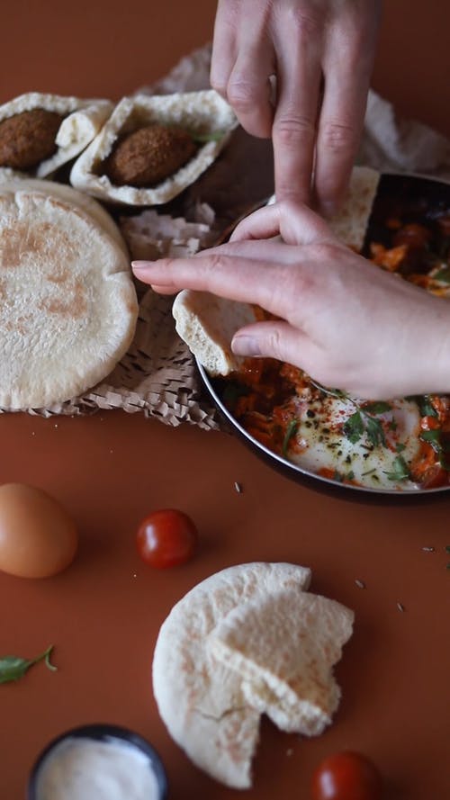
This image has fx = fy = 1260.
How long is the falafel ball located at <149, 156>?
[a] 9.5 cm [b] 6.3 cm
b

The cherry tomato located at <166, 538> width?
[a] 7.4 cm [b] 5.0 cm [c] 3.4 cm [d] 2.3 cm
c

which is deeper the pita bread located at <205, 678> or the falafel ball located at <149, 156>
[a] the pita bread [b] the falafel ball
b

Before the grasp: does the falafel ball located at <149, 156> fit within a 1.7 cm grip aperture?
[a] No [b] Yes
a

